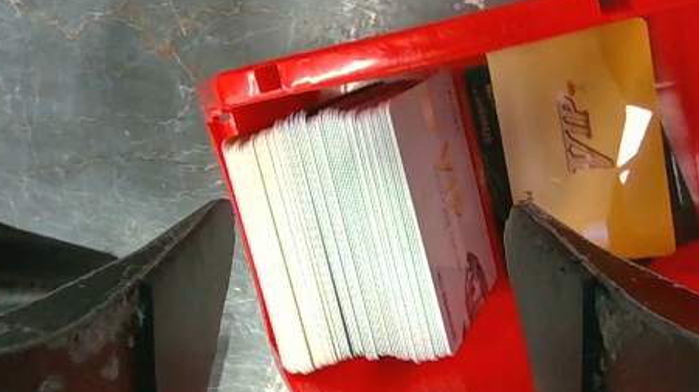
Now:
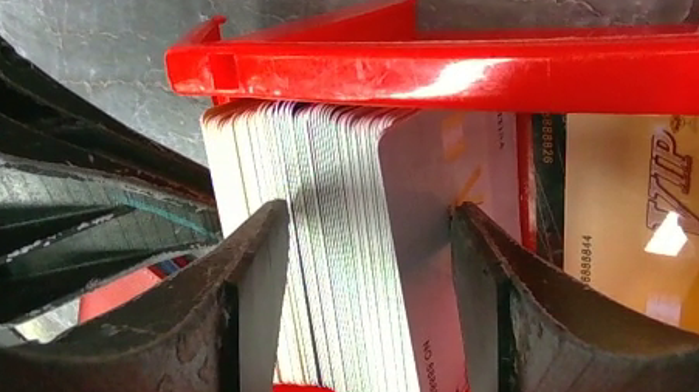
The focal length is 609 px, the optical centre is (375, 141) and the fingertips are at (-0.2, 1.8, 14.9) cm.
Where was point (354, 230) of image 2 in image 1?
[368, 201]
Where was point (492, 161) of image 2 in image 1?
[453, 138]
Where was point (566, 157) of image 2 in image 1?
[501, 135]
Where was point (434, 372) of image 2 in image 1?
[447, 299]
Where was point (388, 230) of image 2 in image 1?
[403, 183]
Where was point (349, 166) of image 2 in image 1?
[359, 149]
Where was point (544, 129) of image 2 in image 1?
[481, 117]
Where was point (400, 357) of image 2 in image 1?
[419, 300]
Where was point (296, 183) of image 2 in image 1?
[314, 177]
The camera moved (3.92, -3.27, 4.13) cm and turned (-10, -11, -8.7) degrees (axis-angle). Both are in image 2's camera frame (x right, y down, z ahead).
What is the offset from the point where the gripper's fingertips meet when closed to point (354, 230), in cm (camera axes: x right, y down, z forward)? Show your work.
Match in image 1: (368, 201)
Lens distortion: small
Corrected for the turn = (368, 201) rotated by (10, 11, 8.7) degrees = (485, 102)
Disparity in x = 485 − 354 = 131 px
Pixels from centre = 485 − 375 = 110 px
Depth = (focal length × move right − pixels from centre × move ahead) / disparity = (609 × 3.92 − 110 × 4.13) / 131 = (2387.28 − 454.3) / 131 = 1932.98 / 131 = 14.8 cm
Right of the camera = (x − centre x) × depth / focal length = (354 − 375) × 14.8 / 609 = -0.5 cm
Down from the camera = (y − centre y) × depth / focal length = (230 − 141) × 14.8 / 609 = 2.2 cm
Offset = (right, down, depth) − fingertips = (-0.5, 2.2, 14.8) − (-0.2, 1.8, 14.9) = (-0.3, 0.4, -0.1) cm
If I closed now, would that point be between the fingertips? yes
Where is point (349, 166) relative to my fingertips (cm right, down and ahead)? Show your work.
Match in image 1: (359, 149)
Lens distortion: small
Corrected for the turn = (359, 149) rotated by (10, 11, 8.7) degrees = (484, 48)
Disparity in x = 484 − 349 = 135 px
Pixels from centre = 484 − 375 = 109 px
Depth = (focal length × move right − pixels from centre × move ahead) / disparity = (609 × 3.92 − 109 × 4.13) / 135 = (2387.28 − 450.17) / 135 = 1937.11 / 135 = 14.3 cm
Right of the camera = (x − centre x) × depth / focal length = (349 − 375) × 14.3 / 609 = -0.6 cm
Down from the camera = (y − centre y) × depth / focal length = (166 − 141) × 14.3 / 609 = 0.6 cm
Offset = (right, down, depth) − fingertips = (-0.6, 0.6, 14.3) − (-0.2, 1.8, 14.9) = (-0.4, -1.2, -0.6) cm
If I closed now, would that point be between the fingertips? maybe
